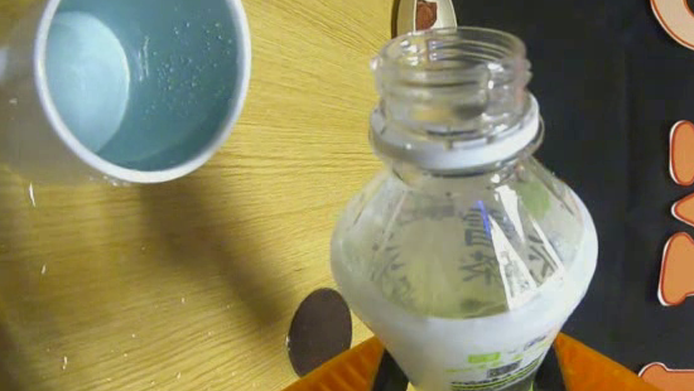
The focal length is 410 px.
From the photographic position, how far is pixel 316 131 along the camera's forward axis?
0.366 metres

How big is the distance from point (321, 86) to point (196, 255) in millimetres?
201

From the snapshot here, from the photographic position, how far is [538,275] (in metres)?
0.075

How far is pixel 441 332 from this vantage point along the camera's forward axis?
0.260 feet

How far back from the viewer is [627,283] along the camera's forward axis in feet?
1.857

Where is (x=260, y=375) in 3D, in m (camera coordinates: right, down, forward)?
(-0.082, 0.167, 0.309)

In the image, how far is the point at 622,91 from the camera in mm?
550

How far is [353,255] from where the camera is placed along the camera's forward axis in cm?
9.2

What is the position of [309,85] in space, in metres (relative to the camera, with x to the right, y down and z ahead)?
(-0.036, -0.108, 0.352)

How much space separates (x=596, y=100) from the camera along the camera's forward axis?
0.574 m

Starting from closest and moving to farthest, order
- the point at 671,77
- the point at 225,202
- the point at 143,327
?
the point at 143,327 → the point at 225,202 → the point at 671,77

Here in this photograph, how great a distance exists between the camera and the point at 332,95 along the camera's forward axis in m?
0.381

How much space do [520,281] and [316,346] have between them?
332 mm

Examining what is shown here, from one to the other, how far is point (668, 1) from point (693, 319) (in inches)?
26.73

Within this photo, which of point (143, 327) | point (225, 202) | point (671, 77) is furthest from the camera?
point (671, 77)

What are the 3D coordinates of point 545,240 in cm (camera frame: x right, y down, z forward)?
(4.0, 1.1, 7.7)

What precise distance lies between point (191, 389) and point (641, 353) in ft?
2.366

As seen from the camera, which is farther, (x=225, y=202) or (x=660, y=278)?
(x=660, y=278)

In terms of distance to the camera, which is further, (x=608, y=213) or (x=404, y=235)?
(x=608, y=213)

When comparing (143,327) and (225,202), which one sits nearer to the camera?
(143,327)

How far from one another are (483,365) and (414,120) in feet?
0.216

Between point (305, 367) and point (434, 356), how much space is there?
0.308 metres

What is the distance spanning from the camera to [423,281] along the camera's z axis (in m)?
0.081
